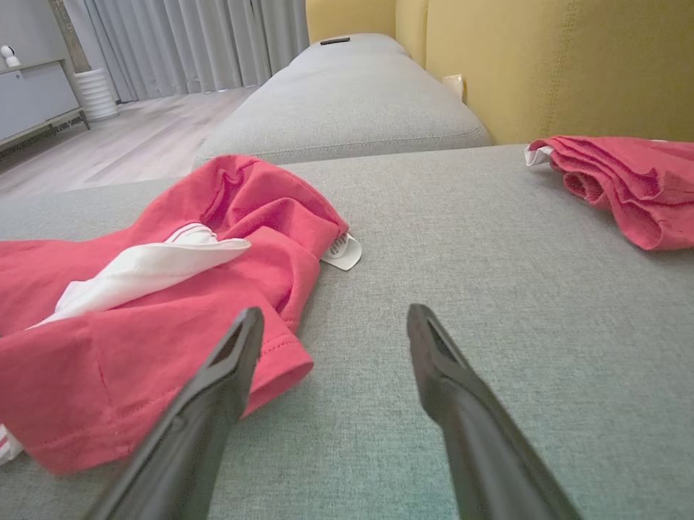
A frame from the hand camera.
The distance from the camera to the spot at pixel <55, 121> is 2.377 m.
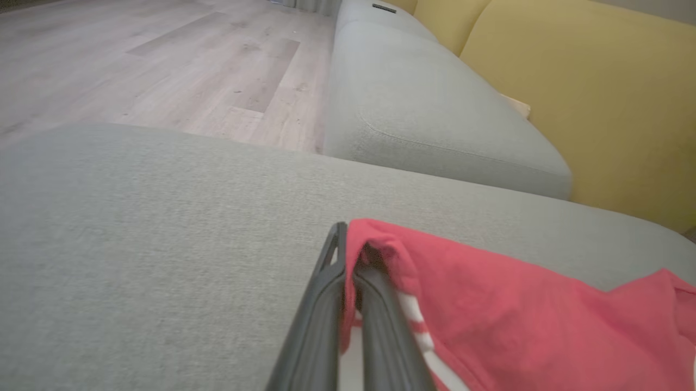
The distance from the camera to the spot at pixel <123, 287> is 0.160 m.
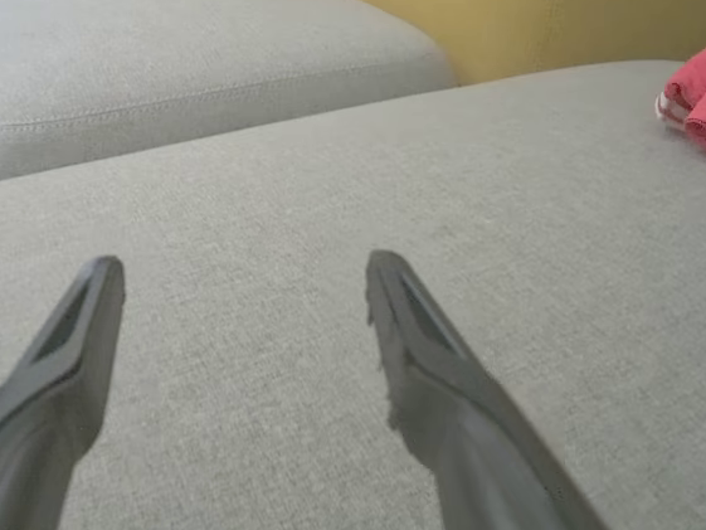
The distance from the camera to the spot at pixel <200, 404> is 0.205 m.
